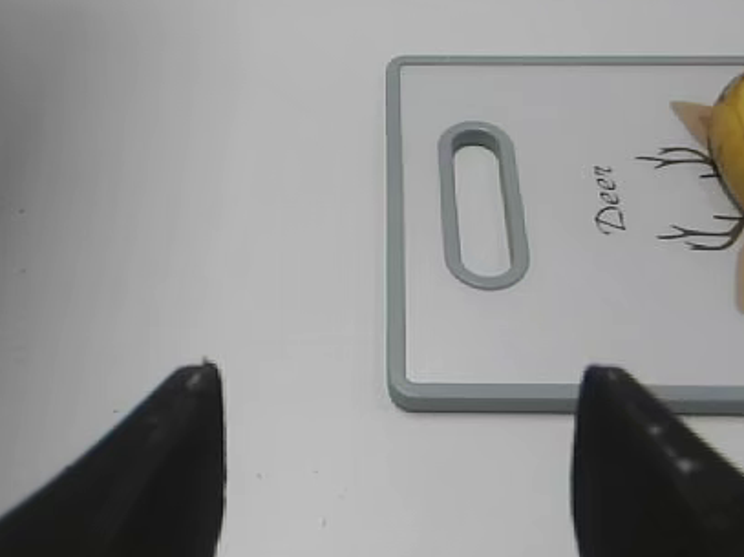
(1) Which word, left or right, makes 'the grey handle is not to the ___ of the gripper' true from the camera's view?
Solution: Left.
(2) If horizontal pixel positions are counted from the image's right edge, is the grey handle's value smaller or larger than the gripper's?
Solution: Smaller.
